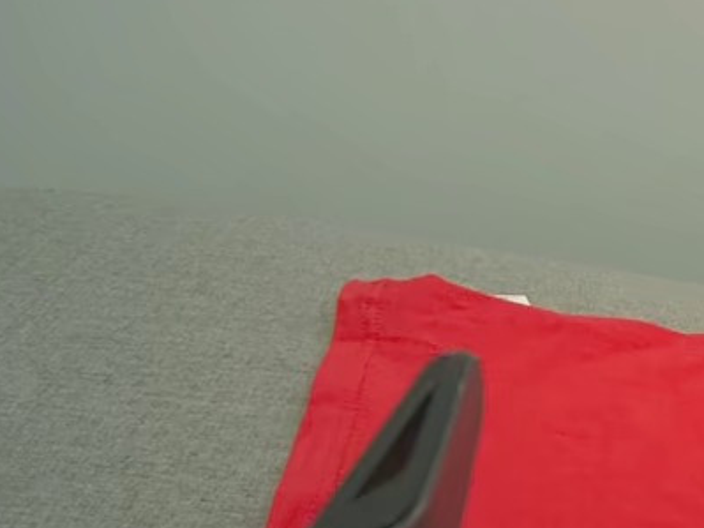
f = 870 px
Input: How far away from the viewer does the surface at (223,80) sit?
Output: 689 mm
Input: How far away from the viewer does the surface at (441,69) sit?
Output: 659 mm
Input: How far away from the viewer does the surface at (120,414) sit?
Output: 304 mm
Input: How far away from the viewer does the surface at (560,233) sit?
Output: 704 mm
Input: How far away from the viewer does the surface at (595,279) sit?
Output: 410 mm
